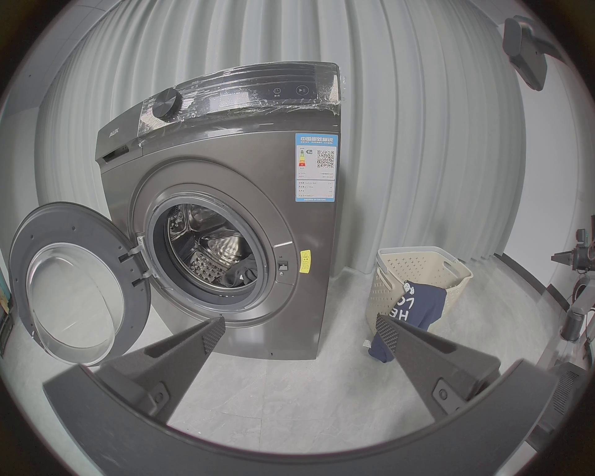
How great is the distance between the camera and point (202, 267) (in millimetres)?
604

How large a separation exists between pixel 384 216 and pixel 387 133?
43.5 cm

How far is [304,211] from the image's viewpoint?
10.82 inches

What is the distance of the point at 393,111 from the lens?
57.4 cm

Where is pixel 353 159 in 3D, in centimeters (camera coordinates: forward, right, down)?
(71.9, 27.6, -38.3)

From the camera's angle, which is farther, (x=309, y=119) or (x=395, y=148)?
(x=395, y=148)

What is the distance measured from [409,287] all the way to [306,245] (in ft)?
1.130

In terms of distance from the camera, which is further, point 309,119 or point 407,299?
point 407,299

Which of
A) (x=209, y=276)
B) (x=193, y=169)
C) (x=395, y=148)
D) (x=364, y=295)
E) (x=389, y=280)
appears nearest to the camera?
(x=193, y=169)

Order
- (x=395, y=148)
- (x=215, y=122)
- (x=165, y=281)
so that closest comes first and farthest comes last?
(x=215, y=122)
(x=165, y=281)
(x=395, y=148)

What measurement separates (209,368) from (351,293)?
78.4 centimetres

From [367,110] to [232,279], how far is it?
3.240 feet

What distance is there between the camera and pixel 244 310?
0.399 meters

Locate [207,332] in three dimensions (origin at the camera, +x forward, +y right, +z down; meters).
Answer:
(0.078, -0.052, 0.055)

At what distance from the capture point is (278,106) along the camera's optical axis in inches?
7.57

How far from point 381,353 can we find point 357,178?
32.42 inches

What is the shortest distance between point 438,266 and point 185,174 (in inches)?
38.82

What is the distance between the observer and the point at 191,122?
0.200 metres

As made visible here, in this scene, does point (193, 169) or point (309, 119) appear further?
point (193, 169)

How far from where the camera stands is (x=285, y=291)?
0.362 meters

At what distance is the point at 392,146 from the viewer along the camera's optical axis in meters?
0.653

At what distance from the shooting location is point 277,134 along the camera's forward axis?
219 mm

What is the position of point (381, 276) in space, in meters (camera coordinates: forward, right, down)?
(0.558, 0.315, 0.147)
